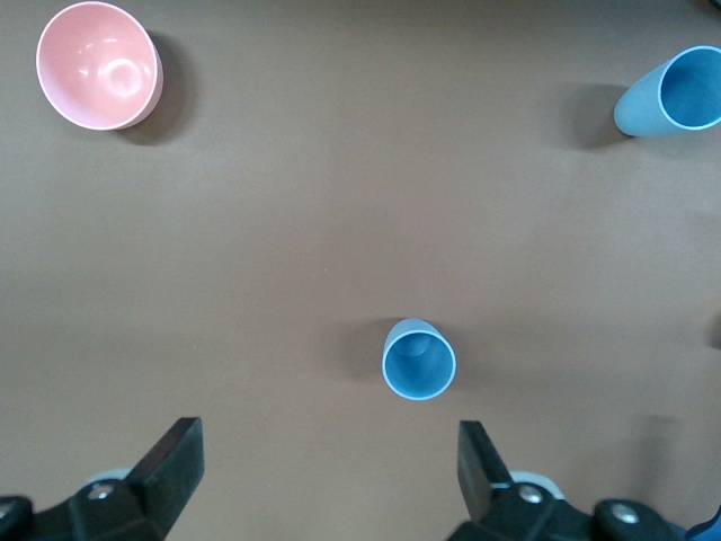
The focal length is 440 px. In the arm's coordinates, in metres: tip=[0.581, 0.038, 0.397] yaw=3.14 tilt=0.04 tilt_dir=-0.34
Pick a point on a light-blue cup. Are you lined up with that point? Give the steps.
Light-blue cup: pixel (419, 360)
Where the gripper would land: (362, 286)
Error right in the picture ≈ 0.071 m
Error up in the picture ≈ -0.094 m
Picture right, in the arm's axes = (cos(yaw), sin(yaw)) = (cos(3.14), sin(3.14)) = (-1.000, 0.002)
Picture up, in the arm's axes = (-sin(yaw), cos(yaw)) = (-0.002, -1.000)
Move = error right · picture right + error up · picture up = 0.071 · (-1.000, 0.002) + (-0.094) · (-0.002, -1.000) = (-0.071, 0.094) m
Target = tip + move = (0.581, 0.038) + (-0.071, 0.094) = (0.510, 0.132) m
Length of the move = √((-0.071)² + 0.094²) = 0.118 m
Lined up (within 0.02 m)? 0.118 ≥ 0.02, so no
